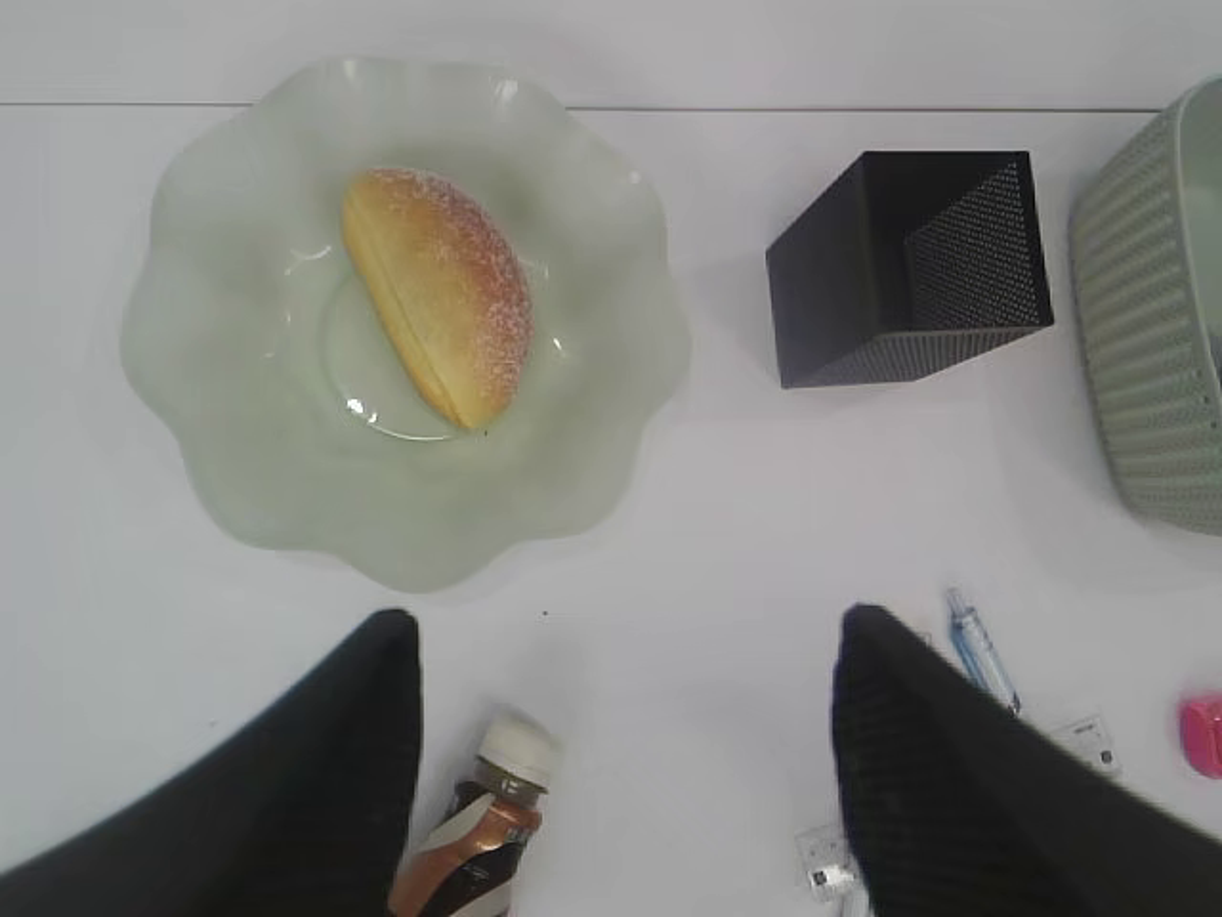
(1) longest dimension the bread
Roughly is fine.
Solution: 11 centimetres.
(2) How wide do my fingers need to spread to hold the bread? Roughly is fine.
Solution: 6 centimetres.
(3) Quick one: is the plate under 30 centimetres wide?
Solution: Yes.
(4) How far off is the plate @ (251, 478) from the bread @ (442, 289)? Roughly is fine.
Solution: 10 centimetres.
